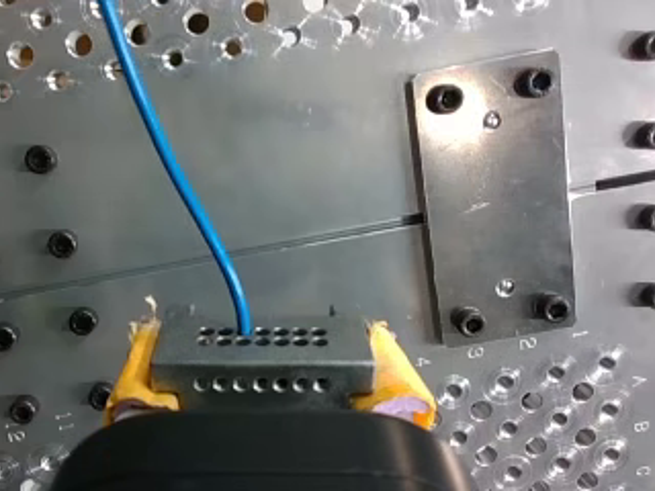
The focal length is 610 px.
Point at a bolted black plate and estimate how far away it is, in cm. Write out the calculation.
Location: (492, 193)
Endpoints: (483, 63), (509, 336)
Span in the image = √((509 - 483)² + (336 - 63)²) = 274 px
Physical span ≈ 9.9 cm
Depth = focal length · physical span / span in the image = 610 · 9.9 / 274 = 22.0 cm
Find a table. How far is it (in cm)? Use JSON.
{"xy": [308, 185], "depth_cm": 22.0}
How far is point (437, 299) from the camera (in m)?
0.229
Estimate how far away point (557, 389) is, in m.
0.241
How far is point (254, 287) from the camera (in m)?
0.229
